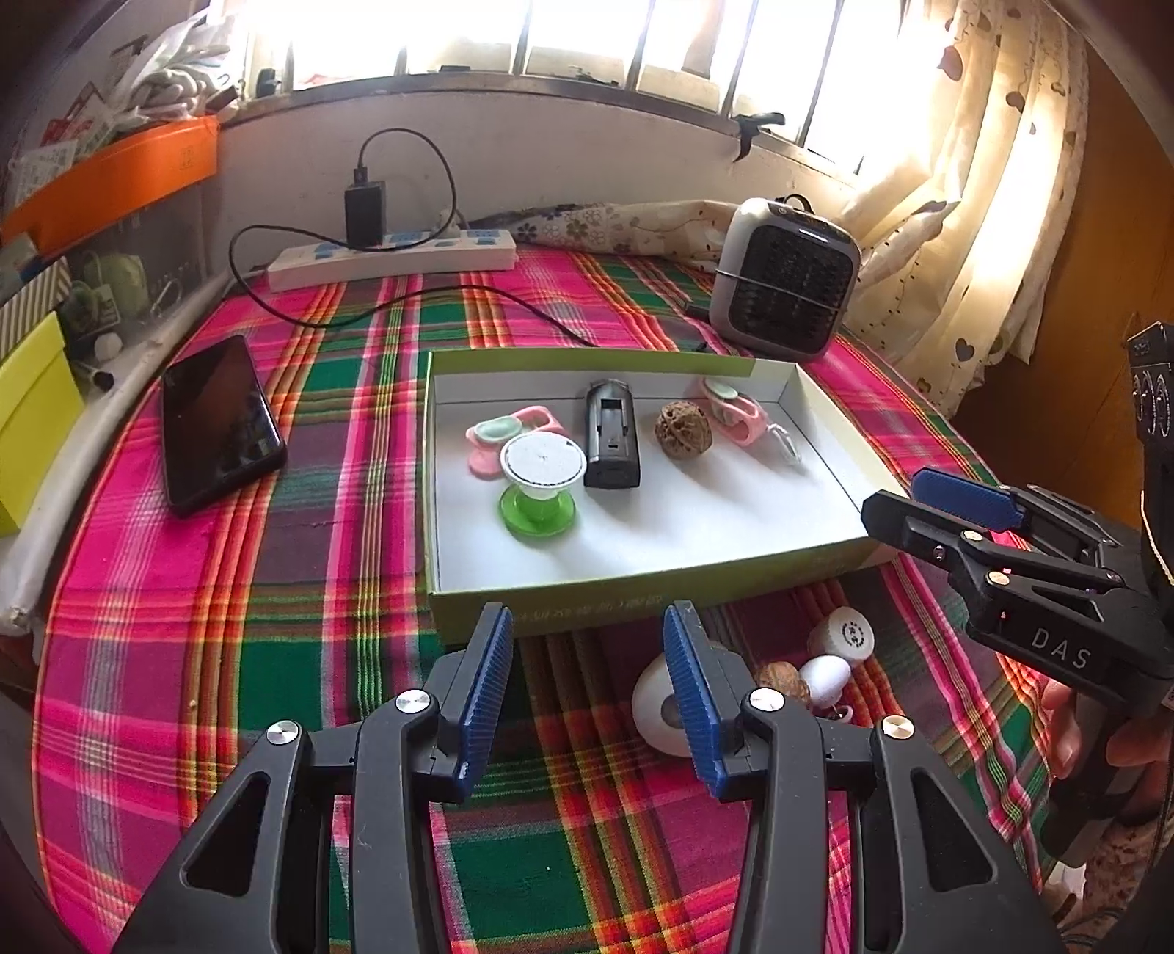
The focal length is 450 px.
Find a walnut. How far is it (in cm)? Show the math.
Position in the image: (682, 432)
Endpoints: (666, 404), (698, 455)
Size in the image = √((698 − 666)² + (455 − 404)²) = 60 px
Actual size ≈ 3.2 cm
Depth = focal length × actual size ÷ size in the image = 450 × 3.2 ÷ 60 = 24.0 cm
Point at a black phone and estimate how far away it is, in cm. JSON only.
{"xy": [221, 439], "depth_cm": 18.6}
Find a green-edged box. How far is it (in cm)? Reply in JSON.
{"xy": [723, 525], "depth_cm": 21.5}
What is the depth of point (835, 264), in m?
0.29
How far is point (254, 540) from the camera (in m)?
0.16
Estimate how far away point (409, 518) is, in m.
0.19
